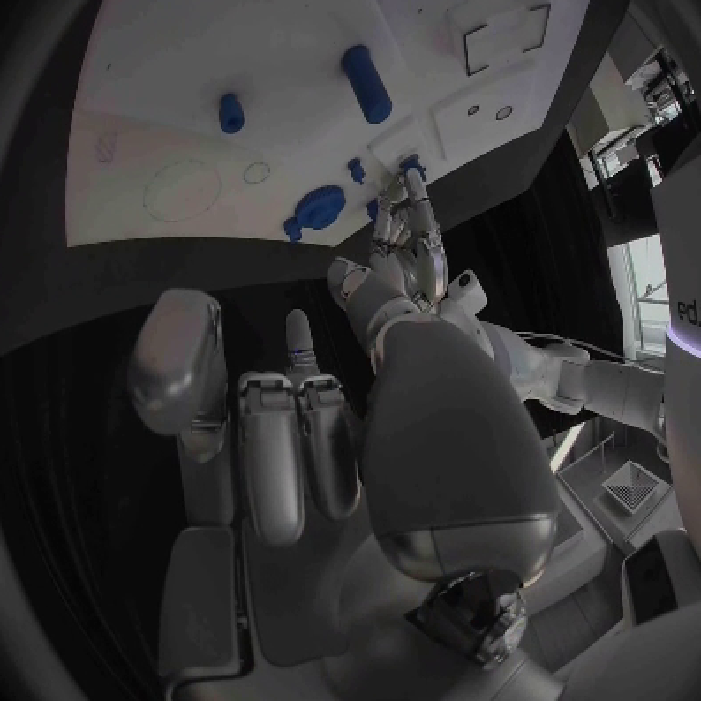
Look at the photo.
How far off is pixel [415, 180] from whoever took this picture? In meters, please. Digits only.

0.224

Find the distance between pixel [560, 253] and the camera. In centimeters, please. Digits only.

101.2

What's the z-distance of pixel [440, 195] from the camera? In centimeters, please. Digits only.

39.1

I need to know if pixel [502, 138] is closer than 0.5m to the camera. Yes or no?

Yes

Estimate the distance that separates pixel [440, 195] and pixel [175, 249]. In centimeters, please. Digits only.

42.9

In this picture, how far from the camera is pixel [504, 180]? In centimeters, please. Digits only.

40.8

